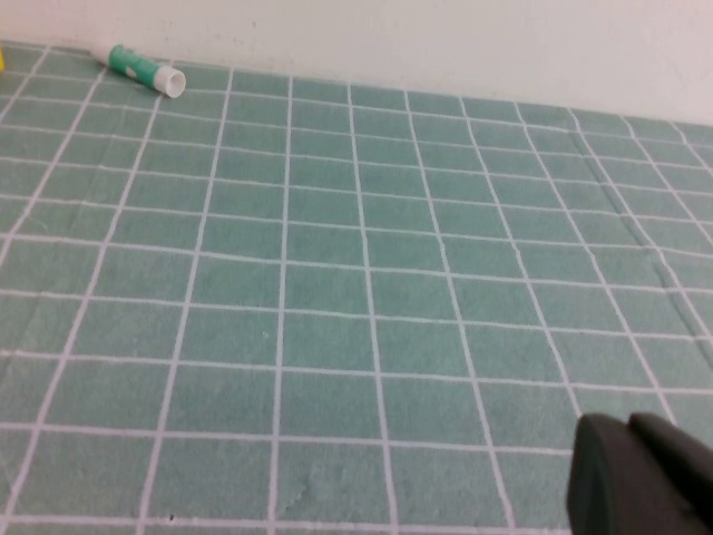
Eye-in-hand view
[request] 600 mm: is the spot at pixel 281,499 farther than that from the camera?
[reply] Nope.
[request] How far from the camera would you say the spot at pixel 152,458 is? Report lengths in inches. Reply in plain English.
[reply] The spot at pixel 152,458 appears at a camera distance of 11.0 in.
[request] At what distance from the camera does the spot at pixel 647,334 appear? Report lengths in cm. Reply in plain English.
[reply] The estimated depth of the spot at pixel 647,334 from the camera is 39.6 cm.
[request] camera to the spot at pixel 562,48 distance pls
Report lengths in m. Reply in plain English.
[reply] From where the picture was taken, the spot at pixel 562,48 is about 0.594 m away.
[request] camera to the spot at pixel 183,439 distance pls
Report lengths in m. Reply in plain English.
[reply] The distance from the camera to the spot at pixel 183,439 is 0.289 m.
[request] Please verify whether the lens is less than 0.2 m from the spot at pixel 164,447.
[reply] Nope.
